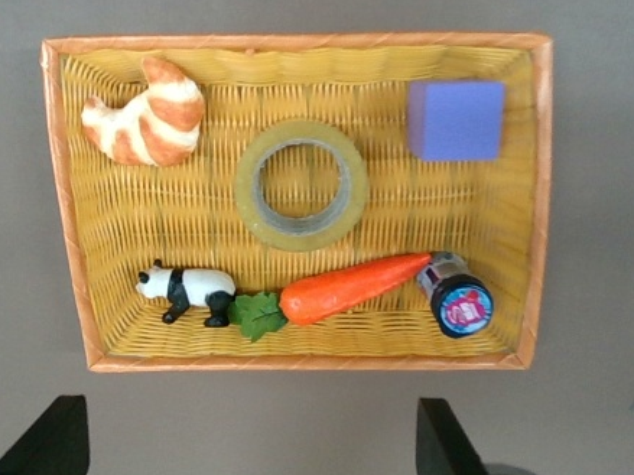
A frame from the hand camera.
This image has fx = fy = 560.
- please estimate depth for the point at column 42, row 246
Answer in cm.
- 52.2 centimetres.
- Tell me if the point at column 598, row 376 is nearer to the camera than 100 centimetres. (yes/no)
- Yes.
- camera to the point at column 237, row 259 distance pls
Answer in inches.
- 20.9 inches.
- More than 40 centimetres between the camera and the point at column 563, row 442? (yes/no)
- Yes.
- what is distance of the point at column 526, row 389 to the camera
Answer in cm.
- 58.9 centimetres.
